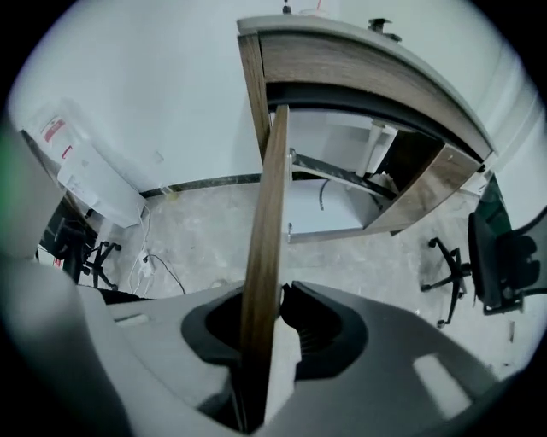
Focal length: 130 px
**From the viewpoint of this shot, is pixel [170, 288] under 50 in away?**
Yes.

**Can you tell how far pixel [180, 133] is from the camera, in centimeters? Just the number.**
53.5

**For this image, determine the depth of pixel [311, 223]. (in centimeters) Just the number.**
55.8

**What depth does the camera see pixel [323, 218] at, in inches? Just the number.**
22.3

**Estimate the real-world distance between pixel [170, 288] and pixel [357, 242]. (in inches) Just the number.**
46.8

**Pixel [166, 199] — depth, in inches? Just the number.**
36.7

